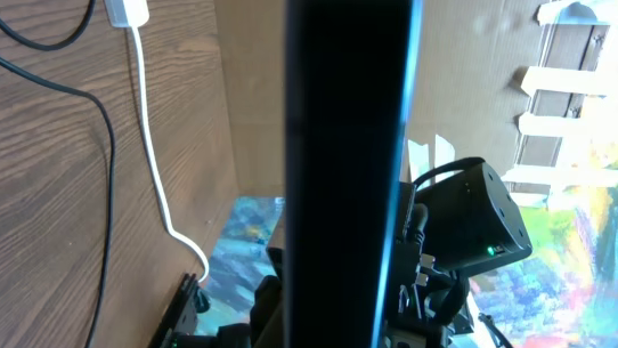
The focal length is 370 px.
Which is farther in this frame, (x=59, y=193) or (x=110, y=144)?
(x=110, y=144)

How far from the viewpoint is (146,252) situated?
1.693 ft

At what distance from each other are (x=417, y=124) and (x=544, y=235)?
1.731 feet

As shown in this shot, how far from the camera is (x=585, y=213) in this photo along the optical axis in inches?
40.25

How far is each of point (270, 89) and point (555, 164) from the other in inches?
29.79

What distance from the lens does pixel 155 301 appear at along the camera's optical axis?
540 millimetres

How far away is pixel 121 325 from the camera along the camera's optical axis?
1.471 feet

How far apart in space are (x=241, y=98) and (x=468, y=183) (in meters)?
0.781

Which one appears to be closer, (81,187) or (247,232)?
(81,187)

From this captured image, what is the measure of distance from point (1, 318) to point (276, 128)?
2.420 ft

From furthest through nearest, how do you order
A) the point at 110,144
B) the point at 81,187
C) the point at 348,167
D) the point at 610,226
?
1. the point at 610,226
2. the point at 110,144
3. the point at 81,187
4. the point at 348,167

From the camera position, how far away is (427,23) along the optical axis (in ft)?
2.686

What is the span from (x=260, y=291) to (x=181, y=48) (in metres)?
0.563

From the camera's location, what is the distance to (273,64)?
895mm

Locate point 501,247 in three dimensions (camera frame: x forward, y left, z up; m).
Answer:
(0.216, -0.113, -0.043)

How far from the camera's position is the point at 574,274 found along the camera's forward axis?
112.0cm

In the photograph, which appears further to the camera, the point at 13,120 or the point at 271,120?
the point at 271,120

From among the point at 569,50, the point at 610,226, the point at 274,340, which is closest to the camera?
the point at 274,340

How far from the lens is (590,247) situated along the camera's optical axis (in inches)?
42.18

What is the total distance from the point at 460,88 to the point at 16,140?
2.777 feet

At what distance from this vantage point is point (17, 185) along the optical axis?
30.3 cm

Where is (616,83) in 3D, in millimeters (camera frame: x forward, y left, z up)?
(860, -710, 208)

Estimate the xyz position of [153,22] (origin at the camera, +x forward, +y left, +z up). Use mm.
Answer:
(547, 229, 223)
